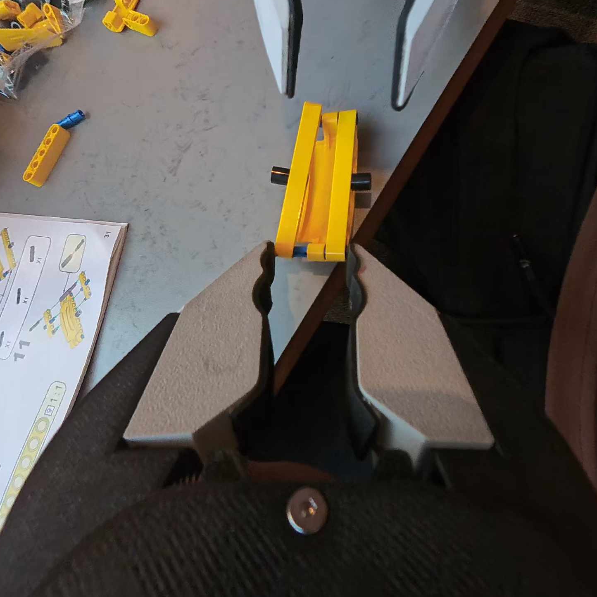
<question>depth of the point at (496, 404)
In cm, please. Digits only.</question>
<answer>6.9</answer>
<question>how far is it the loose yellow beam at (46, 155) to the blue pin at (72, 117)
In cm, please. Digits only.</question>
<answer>2.8</answer>
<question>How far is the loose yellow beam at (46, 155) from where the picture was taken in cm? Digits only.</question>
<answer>20.4</answer>
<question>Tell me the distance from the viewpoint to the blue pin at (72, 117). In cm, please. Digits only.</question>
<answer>20.6</answer>
